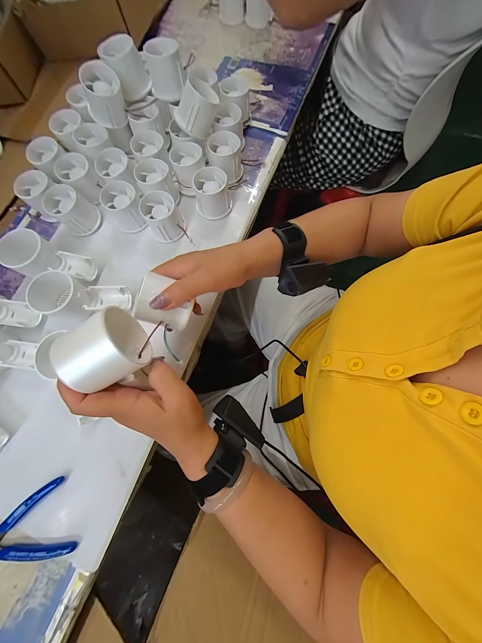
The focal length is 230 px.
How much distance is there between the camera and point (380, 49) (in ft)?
1.48

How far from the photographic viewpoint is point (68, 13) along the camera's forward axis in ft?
1.31

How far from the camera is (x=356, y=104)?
0.54 meters

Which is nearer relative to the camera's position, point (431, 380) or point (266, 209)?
point (431, 380)

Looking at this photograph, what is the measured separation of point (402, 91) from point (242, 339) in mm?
822

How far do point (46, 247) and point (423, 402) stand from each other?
474 mm

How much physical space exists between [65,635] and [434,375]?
0.46 metres

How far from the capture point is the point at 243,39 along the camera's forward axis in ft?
1.61

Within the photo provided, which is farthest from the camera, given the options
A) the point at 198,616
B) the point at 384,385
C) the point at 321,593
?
the point at 198,616

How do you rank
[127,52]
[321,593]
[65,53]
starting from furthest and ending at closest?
[65,53]
[127,52]
[321,593]

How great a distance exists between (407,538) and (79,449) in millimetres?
349

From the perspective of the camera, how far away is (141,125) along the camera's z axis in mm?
357

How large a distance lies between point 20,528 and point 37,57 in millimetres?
815

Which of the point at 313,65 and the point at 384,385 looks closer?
the point at 384,385

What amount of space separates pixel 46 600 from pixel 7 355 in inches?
11.33

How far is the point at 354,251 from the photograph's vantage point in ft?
1.09

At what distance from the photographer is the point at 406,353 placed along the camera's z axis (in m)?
0.18

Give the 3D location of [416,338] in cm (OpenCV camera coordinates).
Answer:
(14.0, 1.4, 18.2)

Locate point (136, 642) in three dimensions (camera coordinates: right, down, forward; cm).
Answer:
(-23.2, 71.5, 50.8)

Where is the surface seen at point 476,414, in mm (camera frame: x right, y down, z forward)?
(137, 54, 133)

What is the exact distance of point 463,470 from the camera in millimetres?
132

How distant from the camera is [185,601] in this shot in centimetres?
25.9

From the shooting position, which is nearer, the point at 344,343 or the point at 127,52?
the point at 344,343
